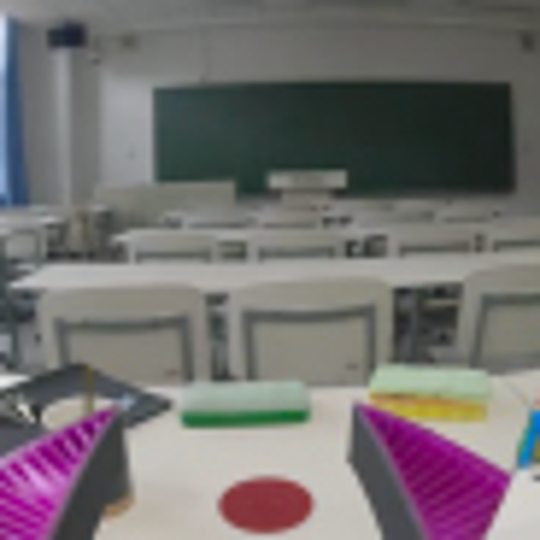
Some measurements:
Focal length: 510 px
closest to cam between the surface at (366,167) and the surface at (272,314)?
The surface at (272,314)
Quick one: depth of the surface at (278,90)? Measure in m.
About 5.89m
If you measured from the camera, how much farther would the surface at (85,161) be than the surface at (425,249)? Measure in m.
About 3.69m
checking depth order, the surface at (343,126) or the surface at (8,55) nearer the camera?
The surface at (8,55)
